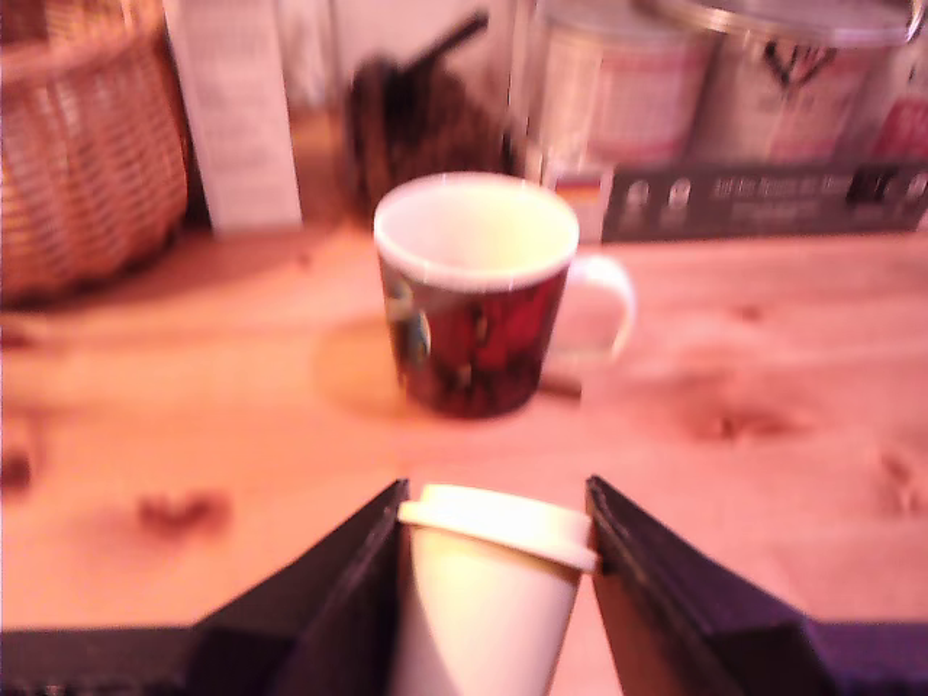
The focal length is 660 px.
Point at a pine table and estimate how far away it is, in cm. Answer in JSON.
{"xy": [812, 377], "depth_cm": 32.2}
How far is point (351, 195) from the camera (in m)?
0.41
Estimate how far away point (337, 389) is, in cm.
30.2
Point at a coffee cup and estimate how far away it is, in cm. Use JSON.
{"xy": [471, 312], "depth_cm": 24.6}
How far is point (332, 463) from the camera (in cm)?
26.9
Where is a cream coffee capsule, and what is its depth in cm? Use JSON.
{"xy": [483, 615], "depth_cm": 9.2}
